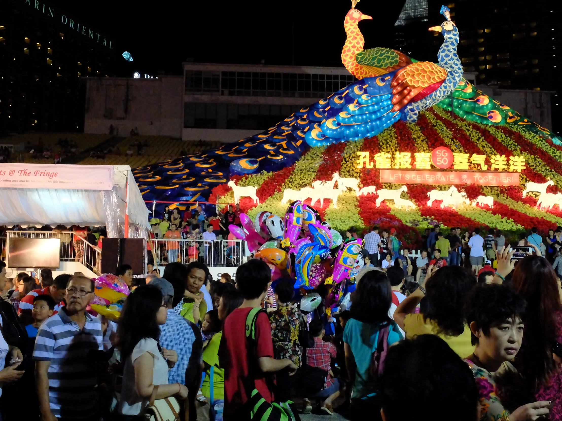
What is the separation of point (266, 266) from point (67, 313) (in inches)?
52.0

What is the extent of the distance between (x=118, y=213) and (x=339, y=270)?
505 cm

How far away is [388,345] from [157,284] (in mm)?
1597

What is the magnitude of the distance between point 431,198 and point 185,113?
19638 mm

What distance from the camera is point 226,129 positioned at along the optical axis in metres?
36.1

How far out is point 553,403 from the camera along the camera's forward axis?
9.00 feet

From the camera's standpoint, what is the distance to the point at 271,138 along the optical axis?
23.9m

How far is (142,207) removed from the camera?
11781 millimetres

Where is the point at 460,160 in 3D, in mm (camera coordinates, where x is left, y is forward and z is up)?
(-7160, 23031, 1983)

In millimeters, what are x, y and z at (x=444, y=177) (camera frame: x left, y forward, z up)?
(-6382, 22531, 1288)

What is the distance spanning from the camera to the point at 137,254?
9.41 m

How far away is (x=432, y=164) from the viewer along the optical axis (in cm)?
2295

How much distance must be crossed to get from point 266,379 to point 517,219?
18861mm

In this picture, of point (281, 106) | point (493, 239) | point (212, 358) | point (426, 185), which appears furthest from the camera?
point (281, 106)

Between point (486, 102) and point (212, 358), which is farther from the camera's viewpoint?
point (486, 102)

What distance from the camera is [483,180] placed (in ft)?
74.7

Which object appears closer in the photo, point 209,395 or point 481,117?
point 209,395

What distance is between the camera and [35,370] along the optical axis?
354 centimetres

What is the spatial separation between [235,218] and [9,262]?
6.97 metres

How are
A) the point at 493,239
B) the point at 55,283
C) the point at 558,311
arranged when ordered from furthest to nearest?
the point at 493,239
the point at 55,283
the point at 558,311

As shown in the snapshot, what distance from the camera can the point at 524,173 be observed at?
76.5 feet

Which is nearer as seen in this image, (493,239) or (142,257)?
(142,257)

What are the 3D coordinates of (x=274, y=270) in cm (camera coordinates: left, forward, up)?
(9, 780, -82)
